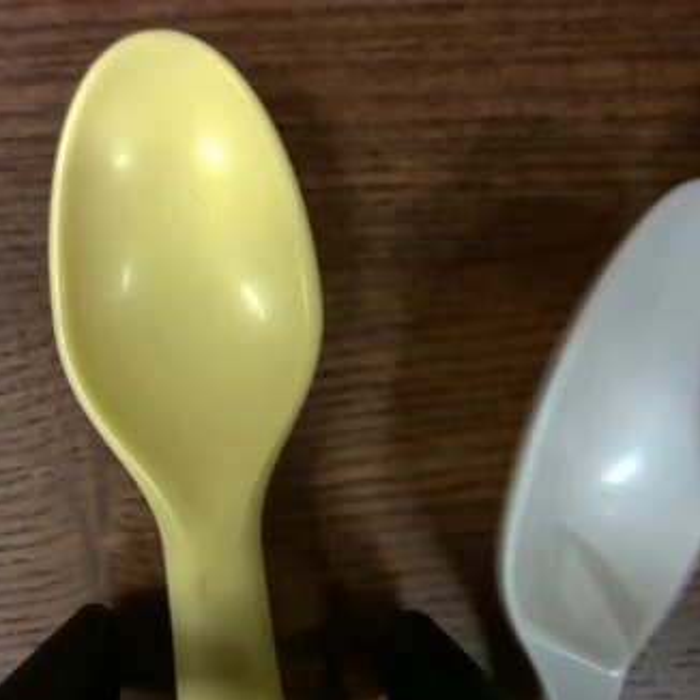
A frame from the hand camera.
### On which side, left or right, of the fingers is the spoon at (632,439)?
Confirmed: right.

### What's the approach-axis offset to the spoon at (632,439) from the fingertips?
0.7 cm.

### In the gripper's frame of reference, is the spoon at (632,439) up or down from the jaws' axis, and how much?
Estimate: 2.7 cm up.

